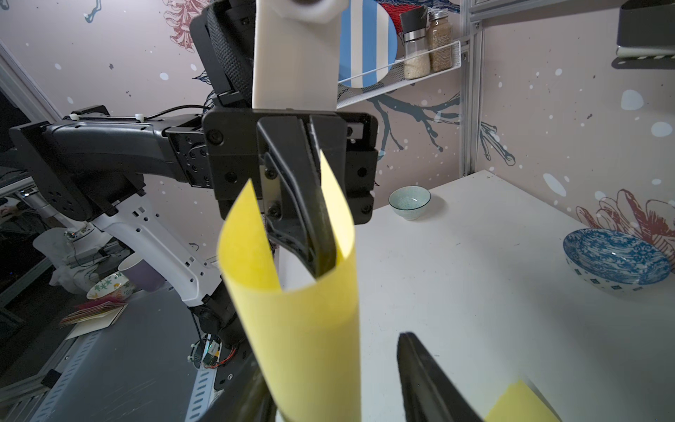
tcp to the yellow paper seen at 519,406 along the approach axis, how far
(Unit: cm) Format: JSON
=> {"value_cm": 10.6}
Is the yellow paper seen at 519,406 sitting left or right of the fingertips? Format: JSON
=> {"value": "right"}
